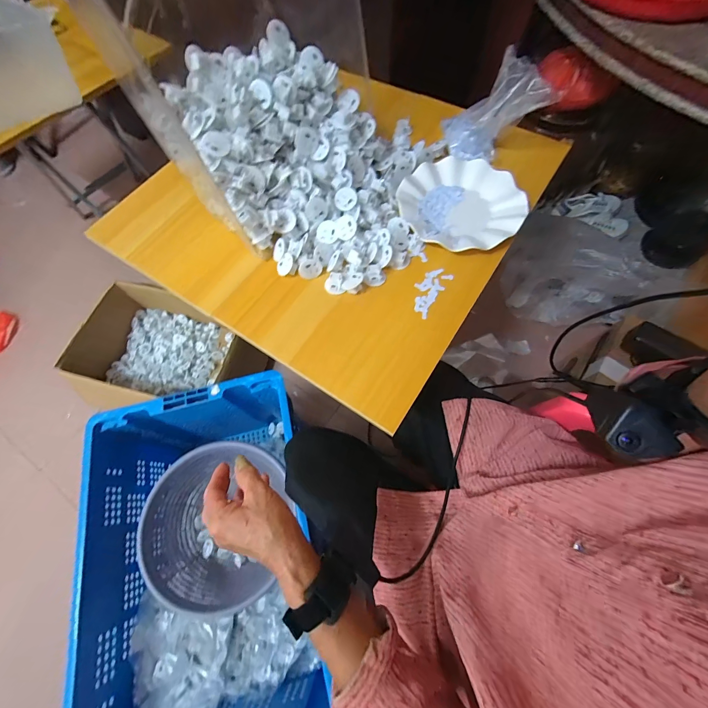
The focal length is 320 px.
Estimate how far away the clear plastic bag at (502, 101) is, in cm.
49.8
